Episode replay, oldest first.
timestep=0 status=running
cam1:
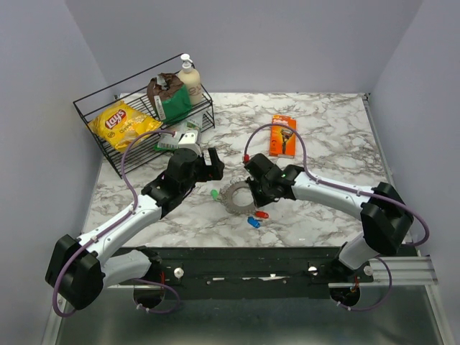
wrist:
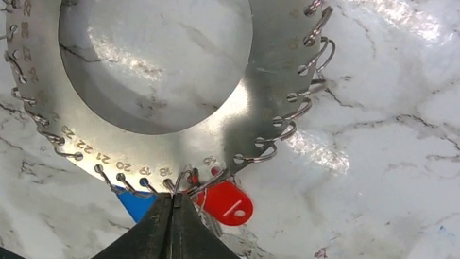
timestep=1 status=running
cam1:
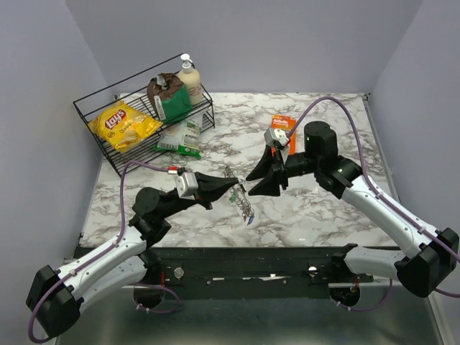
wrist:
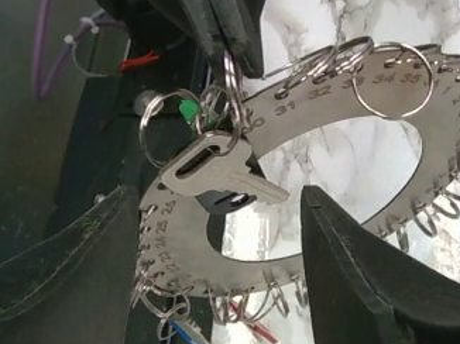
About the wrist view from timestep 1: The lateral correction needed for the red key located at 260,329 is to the right.
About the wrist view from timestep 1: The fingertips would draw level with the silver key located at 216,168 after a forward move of 8 mm.
